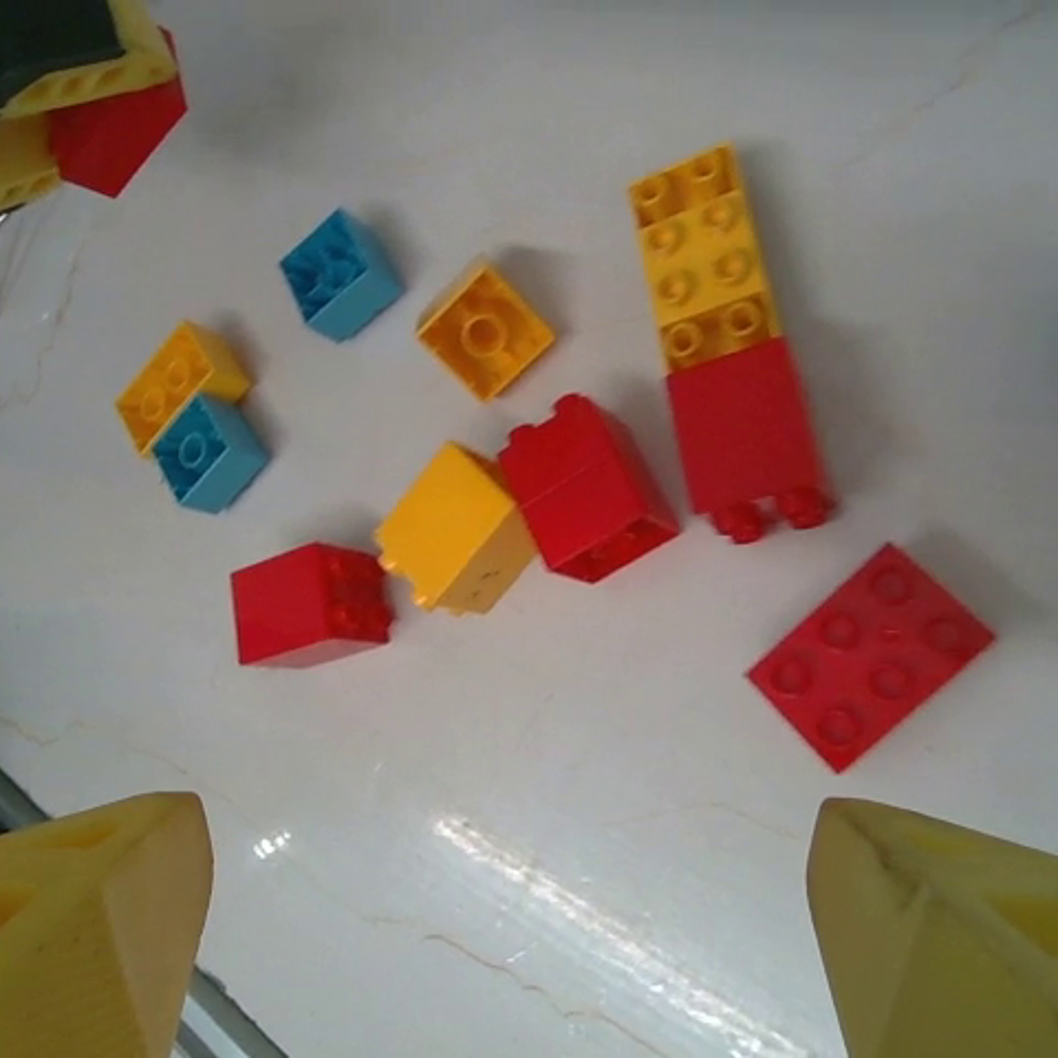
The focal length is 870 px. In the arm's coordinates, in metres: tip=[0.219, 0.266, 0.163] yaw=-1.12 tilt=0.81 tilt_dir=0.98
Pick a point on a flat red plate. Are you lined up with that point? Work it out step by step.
Flat red plate: pixel (871, 655)
Where the gripper would land if lowered straight down: (781, 769)
Offset right in the image ~ 0.025 m
Offset up in the image ~ 0.027 m
Image right, in the arm's axes = (cos(yaw), sin(yaw)) = (cos(-1.12), sin(-1.12)) = (0.436, -0.900)
Image up, in the arm's axes = (-sin(yaw), cos(yaw)) = (0.900, 0.436)
Move = offset right * image right + offset up * image up = 0.025 * (0.436, -0.900) + 0.027 * (0.900, 0.436) = (0.035, -0.011) m
Target = tip + move = (0.219, 0.266) + (0.035, -0.011) = (0.254, 0.255) m
Distance to move = sqrt(0.035**2 + (-0.011)**2) = 0.037 m
Lined up (within 0.02 m)? 0.037 >= 0.02, so no
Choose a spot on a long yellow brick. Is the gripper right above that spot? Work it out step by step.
Long yellow brick: pixel (704, 256)
Where the gripper would land if lowered straight down: (781, 769)
Offset right in the image ~ -0.009 m
Offset up in the image ~ 0.137 m
Image right, in the arm's axes = (cos(yaw), sin(yaw)) = (cos(-1.12), sin(-1.12)) = (0.436, -0.900)
Image up, in the arm's axes = (-sin(yaw), cos(yaw)) = (0.900, 0.436)
Move = offset right * image right + offset up * image up = -0.009 * (0.436, -0.900) + 0.137 * (0.900, 0.436) = (0.119, 0.068) m
Target = tip + move = (0.219, 0.266) + (0.119, 0.068) = (0.338, 0.334) m
Distance to move = sqrt(0.119**2 + 0.068**2) = 0.137 m
Lined up (within 0.02 m)? 0.137 >= 0.02, so no
